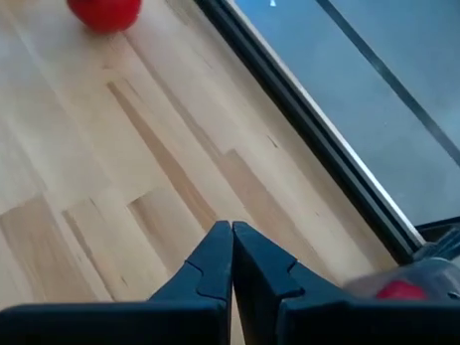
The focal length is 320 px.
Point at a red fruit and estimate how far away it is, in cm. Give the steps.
Position in the image: (107, 15)
Edge pixels: (76, 16), (137, 16)
Size in pixels = 137 - 76 = 61 px
Physical size ≈ 5.3 cm
Depth = focal length · physical size / size in pixels = 320 · 5.3 / 61 = 27.8 cm
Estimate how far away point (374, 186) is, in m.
0.31
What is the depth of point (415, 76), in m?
1.70
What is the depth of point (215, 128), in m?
0.31
